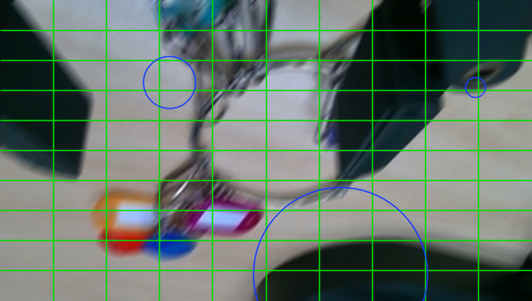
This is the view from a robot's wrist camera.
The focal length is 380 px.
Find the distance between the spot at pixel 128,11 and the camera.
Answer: The estimated depth of the spot at pixel 128,11 from the camera is 13.5 centimetres.
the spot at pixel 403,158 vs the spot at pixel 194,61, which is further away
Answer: Ranking the spot at pixel 403,158 and the spot at pixel 194,61 by depth, the farther comes out as the spot at pixel 403,158.
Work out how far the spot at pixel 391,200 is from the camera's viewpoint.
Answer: In camera coordinates, the spot at pixel 391,200 has a depth of 21.2 centimetres.
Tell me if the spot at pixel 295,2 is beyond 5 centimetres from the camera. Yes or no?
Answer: yes
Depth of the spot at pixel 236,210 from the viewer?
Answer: The camera is separated from the spot at pixel 236,210 by 20.0 centimetres.
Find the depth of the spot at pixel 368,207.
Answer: The range from the camera to the spot at pixel 368,207 is 21.6 centimetres.
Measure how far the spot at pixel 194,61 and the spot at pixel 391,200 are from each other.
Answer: Taking depth into account, the spot at pixel 194,61 and the spot at pixel 391,200 are 13.5 centimetres apart.
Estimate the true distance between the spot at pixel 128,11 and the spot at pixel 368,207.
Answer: The vector from the spot at pixel 128,11 to the spot at pixel 368,207 has a length of 15.6 centimetres.
